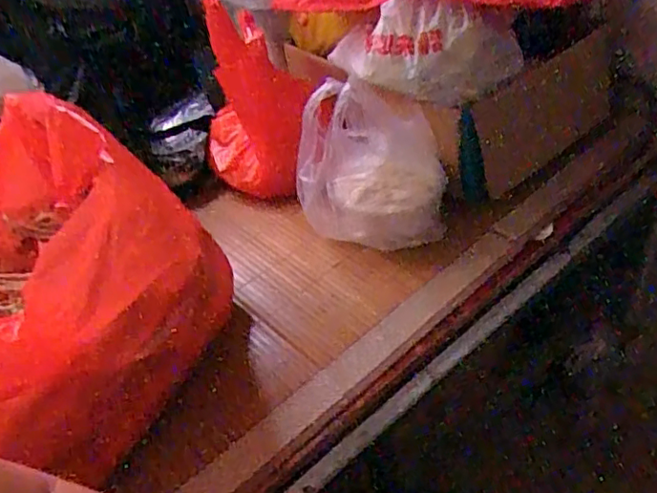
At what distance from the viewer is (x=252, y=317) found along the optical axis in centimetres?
75.8

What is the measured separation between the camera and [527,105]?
72.4 cm

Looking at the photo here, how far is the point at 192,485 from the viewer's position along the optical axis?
1.969ft

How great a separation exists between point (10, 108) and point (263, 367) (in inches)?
14.58

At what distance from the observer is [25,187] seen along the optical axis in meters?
0.641

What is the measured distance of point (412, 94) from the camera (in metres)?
0.721

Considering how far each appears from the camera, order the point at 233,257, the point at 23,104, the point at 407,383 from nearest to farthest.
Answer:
the point at 23,104, the point at 407,383, the point at 233,257

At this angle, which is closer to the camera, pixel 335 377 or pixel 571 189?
pixel 335 377

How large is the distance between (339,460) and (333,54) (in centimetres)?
53.5

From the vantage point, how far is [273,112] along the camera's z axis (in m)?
1.013

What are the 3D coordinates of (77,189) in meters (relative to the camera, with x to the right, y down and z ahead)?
(-0.247, -0.056, 0.613)

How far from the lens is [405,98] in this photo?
2.383ft

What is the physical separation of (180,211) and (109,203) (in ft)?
0.276

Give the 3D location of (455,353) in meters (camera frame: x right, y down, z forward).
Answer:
(0.146, 0.124, 0.684)

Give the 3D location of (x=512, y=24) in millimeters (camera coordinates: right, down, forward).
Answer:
(203, -245, 650)

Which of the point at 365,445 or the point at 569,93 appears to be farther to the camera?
the point at 569,93

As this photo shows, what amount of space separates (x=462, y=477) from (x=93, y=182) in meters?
0.491

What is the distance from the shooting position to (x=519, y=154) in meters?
0.755

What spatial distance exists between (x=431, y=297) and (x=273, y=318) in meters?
0.198

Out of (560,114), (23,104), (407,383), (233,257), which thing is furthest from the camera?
(233,257)

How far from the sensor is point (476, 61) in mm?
692

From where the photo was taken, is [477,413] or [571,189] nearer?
[477,413]

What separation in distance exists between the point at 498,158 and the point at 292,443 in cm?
42.7
